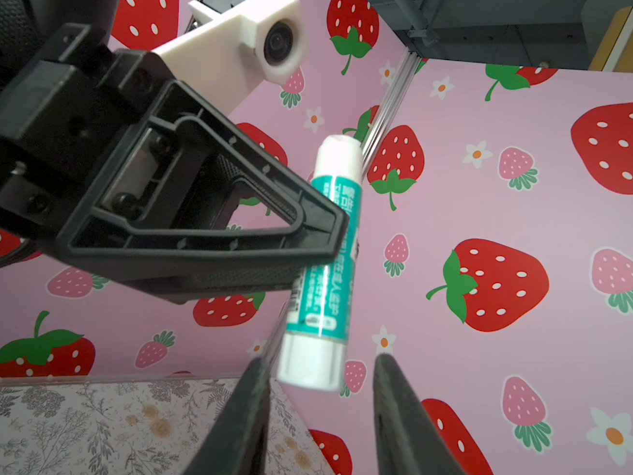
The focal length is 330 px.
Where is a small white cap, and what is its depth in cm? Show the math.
Pixel: (310, 367)
Edge pixels: (279, 357), (344, 368)
Size in the image = √((344 − 279)² + (368 − 357)²) = 66 px
Physical size ≈ 1.8 cm
Depth = focal length × physical size ÷ size in the image = 330 × 1.8 ÷ 66 = 9.0 cm
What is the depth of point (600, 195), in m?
0.532
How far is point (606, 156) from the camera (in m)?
0.543
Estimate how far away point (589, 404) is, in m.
0.466
